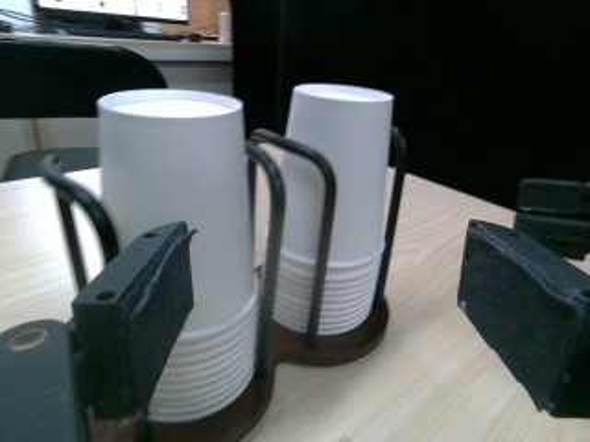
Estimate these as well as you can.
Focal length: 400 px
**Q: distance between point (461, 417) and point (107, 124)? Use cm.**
About 22.5 cm.

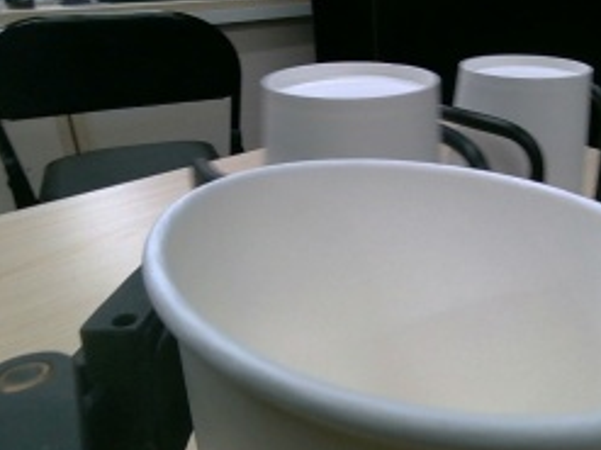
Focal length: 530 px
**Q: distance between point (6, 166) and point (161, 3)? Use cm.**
About 72.8 cm.

